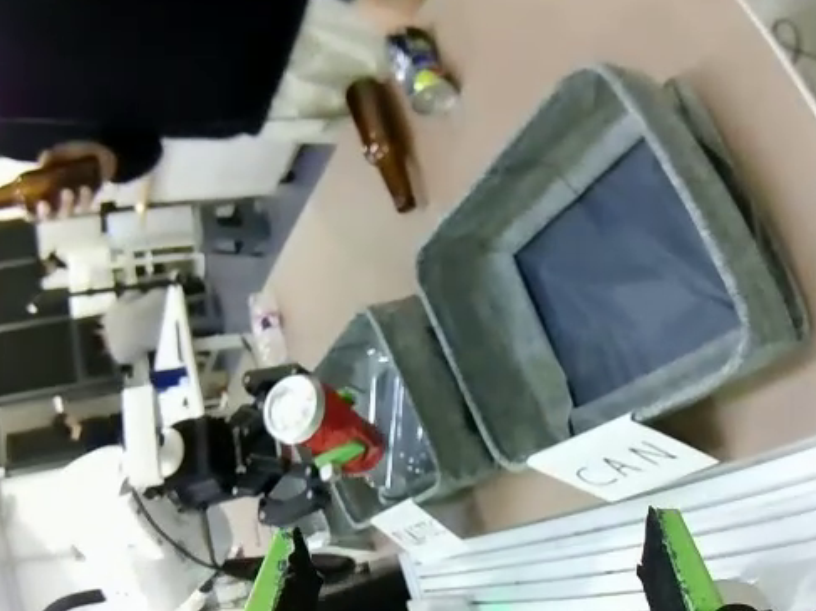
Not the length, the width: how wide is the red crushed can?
0.047m
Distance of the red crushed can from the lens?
0.434m
